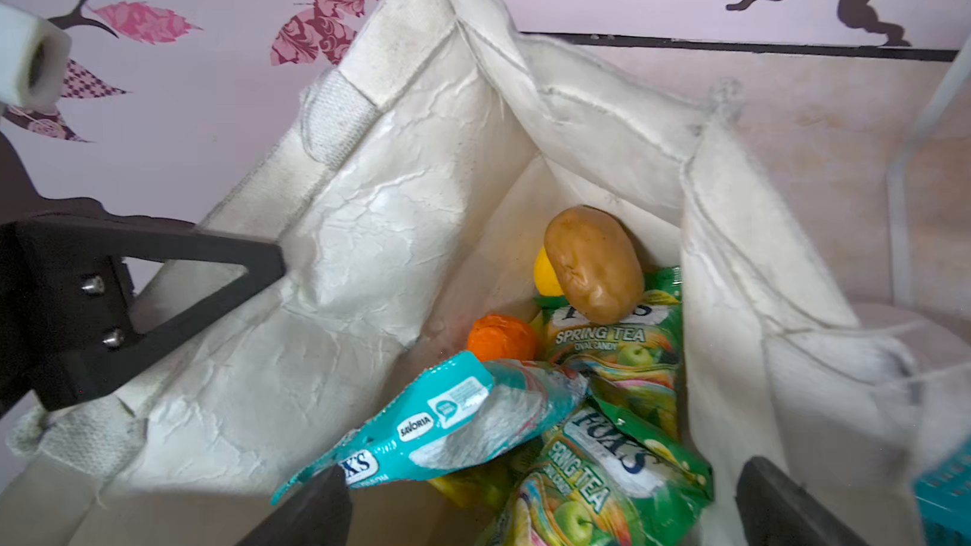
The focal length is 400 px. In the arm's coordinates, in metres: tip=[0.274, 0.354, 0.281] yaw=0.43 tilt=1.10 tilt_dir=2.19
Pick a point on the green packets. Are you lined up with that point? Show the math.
Green packets: pixel (583, 521)
Going straight down, the gripper lands at: (626, 511)
Offset right in the image ≈ -0.021 m
Offset up in the image ≈ -0.003 m
Image right, in the arm's axes = (cos(yaw), sin(yaw)) = (cos(0.43), sin(0.43)) = (0.909, 0.417)
Image up, in the arm's axes = (-sin(yaw), cos(yaw)) = (-0.417, 0.909)
Move = offset right × image right + offset up × image up = -0.021 × (0.909, 0.417) + (-0.003) × (-0.417, 0.909) = (-0.018, -0.011) m
New position = tip + move = (0.274, 0.354) + (-0.018, -0.011) = (0.256, 0.343) m
Length of the move = √((-0.018)² + (-0.011)²) = 0.021 m
Lined up (within 0.02 m)? 0.021 ≥ 0.02, so no
